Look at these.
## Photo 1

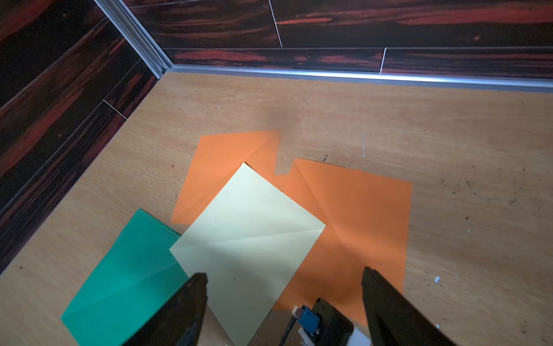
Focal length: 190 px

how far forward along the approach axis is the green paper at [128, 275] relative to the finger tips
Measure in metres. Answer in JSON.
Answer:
{"result_m": 0.157}
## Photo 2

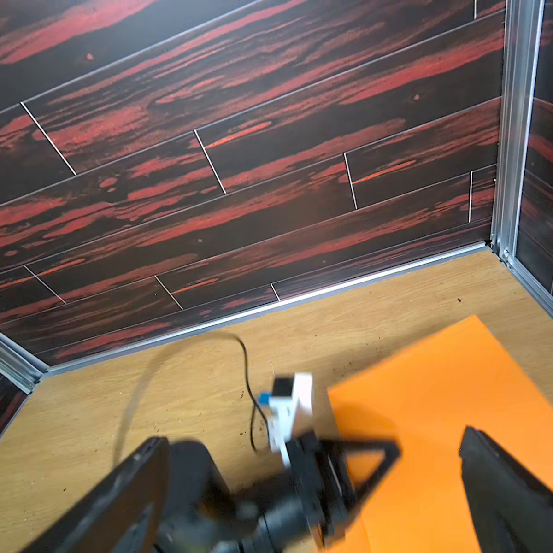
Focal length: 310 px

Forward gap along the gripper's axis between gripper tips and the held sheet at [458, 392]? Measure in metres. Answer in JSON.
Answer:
{"result_m": 0.186}
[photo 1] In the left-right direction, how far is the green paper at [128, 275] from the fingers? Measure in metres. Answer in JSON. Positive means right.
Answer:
{"right_m": -0.262}
